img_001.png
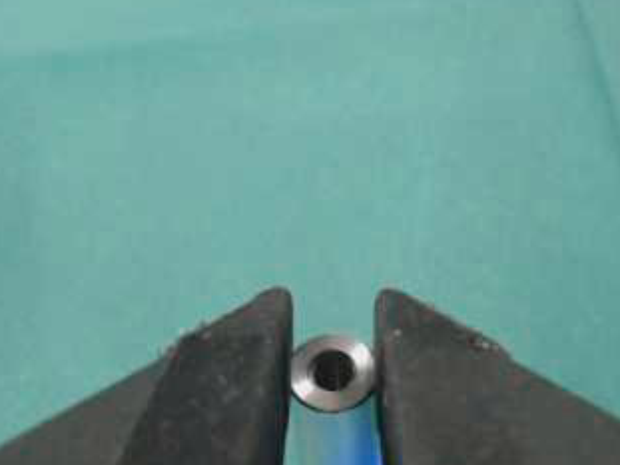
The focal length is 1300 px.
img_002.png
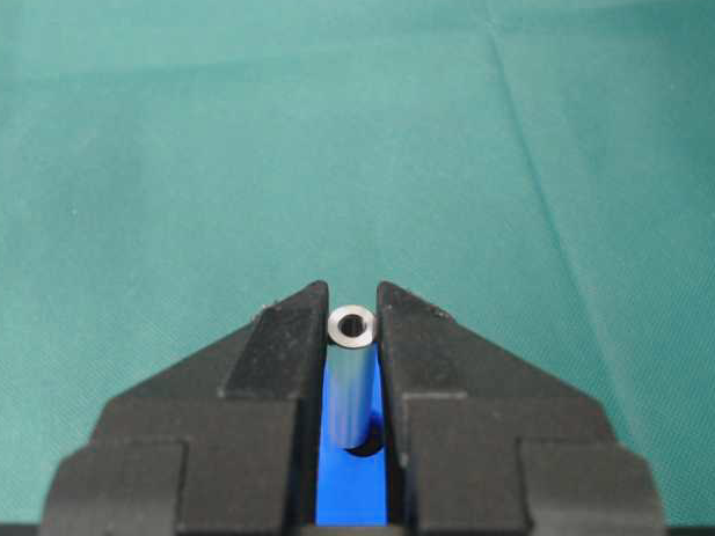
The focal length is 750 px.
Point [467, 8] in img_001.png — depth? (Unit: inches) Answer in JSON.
{"answer_in": 14.6}
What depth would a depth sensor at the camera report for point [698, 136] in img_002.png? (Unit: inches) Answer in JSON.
{"answer_in": 12.1}
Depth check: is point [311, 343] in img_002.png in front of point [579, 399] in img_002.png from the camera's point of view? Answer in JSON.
{"answer": false}
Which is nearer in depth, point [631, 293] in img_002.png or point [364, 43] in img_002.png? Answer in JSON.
{"answer": "point [631, 293] in img_002.png"}
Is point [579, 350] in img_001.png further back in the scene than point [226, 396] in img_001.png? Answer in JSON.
{"answer": true}
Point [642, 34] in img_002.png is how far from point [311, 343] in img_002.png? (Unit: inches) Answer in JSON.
{"answer_in": 11.1}
